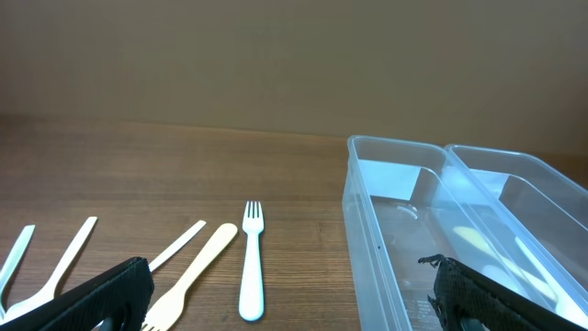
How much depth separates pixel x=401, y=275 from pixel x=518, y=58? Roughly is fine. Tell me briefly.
About 245 mm further away.
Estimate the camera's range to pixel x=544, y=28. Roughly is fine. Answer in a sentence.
Its depth is about 544 mm.
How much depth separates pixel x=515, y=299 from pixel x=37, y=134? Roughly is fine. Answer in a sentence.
Pixel x=37, y=134 sits 430 mm further back.
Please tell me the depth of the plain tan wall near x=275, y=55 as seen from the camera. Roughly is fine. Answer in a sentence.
It's roughly 541 mm from the lens.
